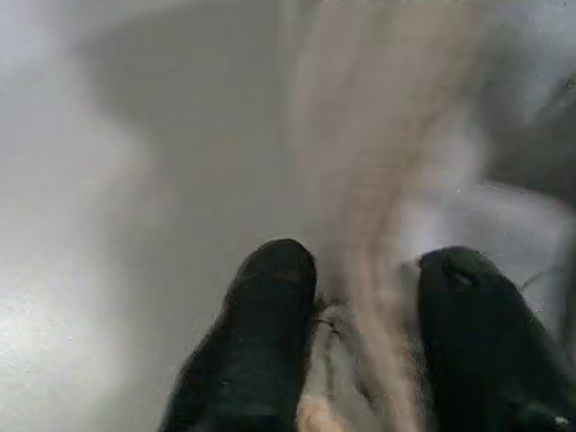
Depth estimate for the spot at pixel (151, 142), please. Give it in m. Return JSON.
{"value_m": 0.138}

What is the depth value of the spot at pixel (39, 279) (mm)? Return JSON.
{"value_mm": 121}

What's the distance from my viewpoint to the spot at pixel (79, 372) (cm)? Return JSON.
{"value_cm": 11.4}

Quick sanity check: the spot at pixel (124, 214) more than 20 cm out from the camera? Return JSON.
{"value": false}

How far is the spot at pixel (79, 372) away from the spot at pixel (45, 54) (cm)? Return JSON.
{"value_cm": 8.5}

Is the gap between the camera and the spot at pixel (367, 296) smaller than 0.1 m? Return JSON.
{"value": true}

